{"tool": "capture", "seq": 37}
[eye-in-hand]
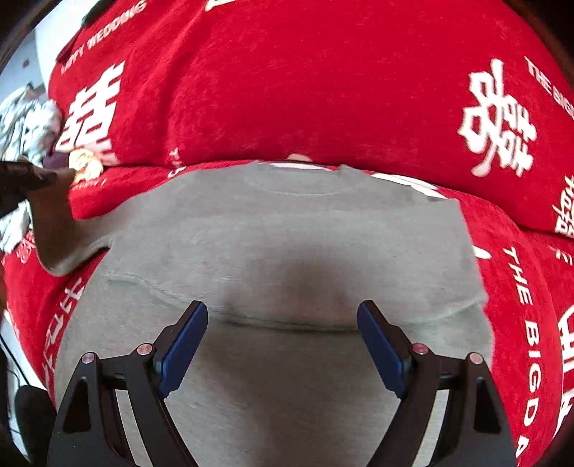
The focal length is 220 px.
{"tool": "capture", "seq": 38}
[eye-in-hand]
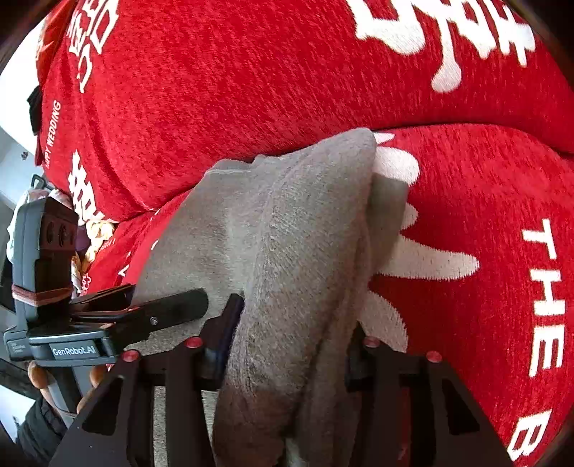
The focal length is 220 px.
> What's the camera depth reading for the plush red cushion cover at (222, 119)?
19.5cm
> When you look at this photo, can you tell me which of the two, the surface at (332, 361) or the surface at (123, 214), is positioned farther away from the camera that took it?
the surface at (123, 214)
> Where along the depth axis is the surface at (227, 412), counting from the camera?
6.1cm
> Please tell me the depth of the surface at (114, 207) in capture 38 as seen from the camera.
43.5cm
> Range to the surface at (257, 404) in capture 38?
6.2cm
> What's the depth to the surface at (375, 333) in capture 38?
10.5cm
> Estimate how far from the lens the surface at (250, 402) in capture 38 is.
6.2cm
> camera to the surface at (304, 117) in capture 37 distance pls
26.9cm
